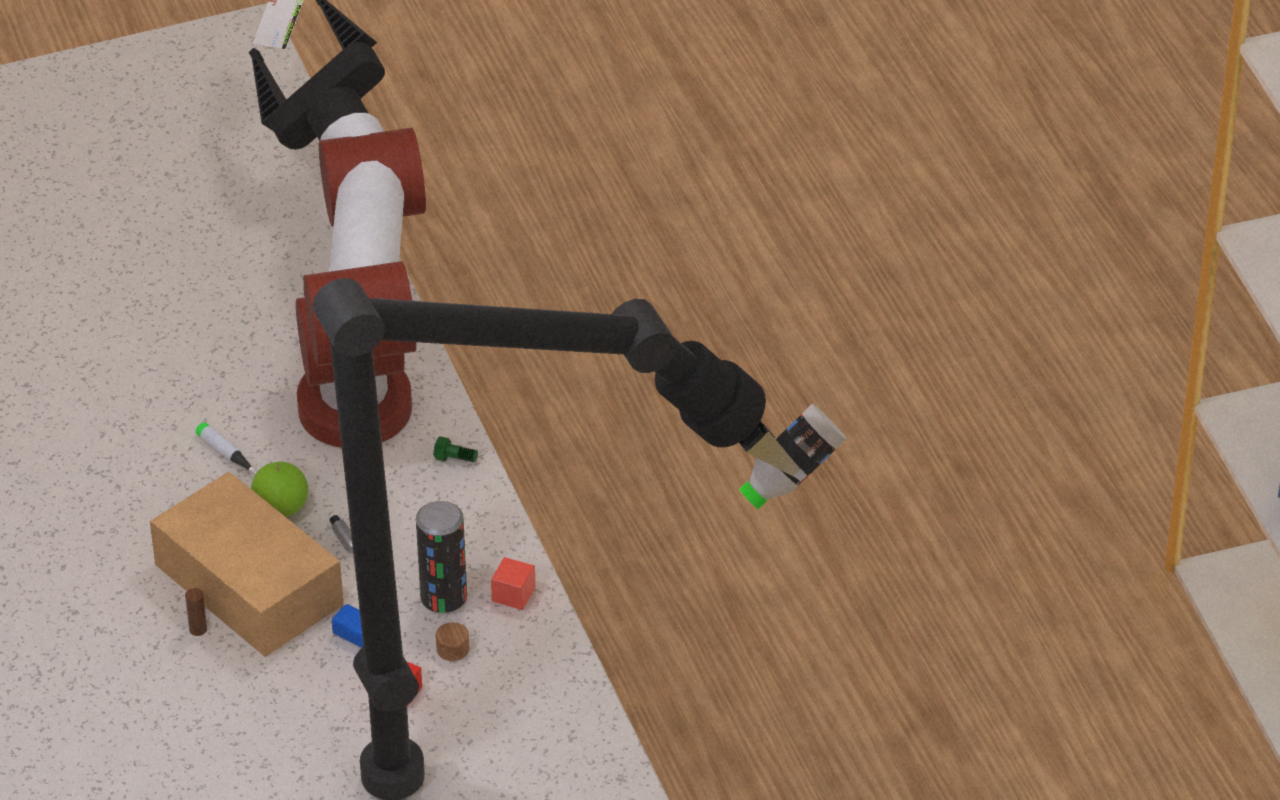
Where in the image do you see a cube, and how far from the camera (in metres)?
(513, 583), 4.632 metres

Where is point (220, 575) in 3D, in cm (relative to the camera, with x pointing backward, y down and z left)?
(-459.4, 19.5, 46.6)

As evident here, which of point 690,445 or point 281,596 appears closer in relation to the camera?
point 281,596

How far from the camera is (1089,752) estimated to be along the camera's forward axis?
5475 millimetres

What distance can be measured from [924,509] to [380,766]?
1539mm

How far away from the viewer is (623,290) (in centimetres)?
612.7

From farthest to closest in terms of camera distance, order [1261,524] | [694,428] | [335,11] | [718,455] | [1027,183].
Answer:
[1027,183] > [718,455] > [1261,524] > [335,11] > [694,428]

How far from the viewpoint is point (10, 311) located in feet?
16.447

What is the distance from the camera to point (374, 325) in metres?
3.977

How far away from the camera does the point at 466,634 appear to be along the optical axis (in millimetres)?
4593

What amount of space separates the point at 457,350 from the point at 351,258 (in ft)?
4.545

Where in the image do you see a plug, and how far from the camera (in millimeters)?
[342,532], 4720 millimeters

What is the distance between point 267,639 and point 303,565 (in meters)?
0.092

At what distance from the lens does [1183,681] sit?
5.565 m

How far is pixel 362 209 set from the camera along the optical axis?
15.582ft

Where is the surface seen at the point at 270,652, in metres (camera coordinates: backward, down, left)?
(-4.607, 0.281, 0.411)

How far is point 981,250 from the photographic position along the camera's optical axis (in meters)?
6.188

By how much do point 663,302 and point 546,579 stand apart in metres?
1.468

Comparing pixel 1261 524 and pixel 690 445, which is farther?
pixel 690 445
